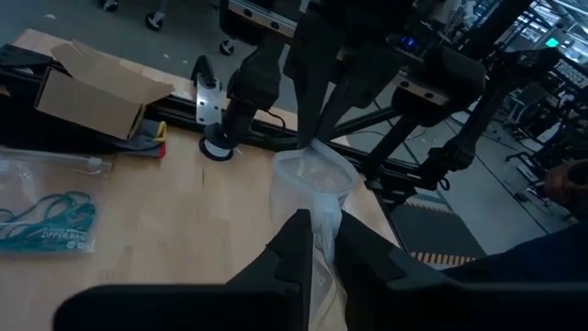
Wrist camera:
whether pixel <513, 200> is farther from the viewer than pixel <509, 26>
(Y/N)
Answer: Y
I want to know how far pixel <82, 25> is from the camera.
Answer: 1.857 metres
Pixel <513, 200> to pixel <509, 26>, how far?
Answer: 3.738 metres
Which object, pixel <393, 130> or pixel <305, 78>, has more distance to the camera?
Answer: pixel <393, 130>
Say whether pixel <57, 100> sits closer to the lens than pixel <514, 76> does. (Y/N)
Answer: Y
Compute the norm of the vector from pixel <82, 25> to pixel <305, 78>.
Answer: 2.303 metres
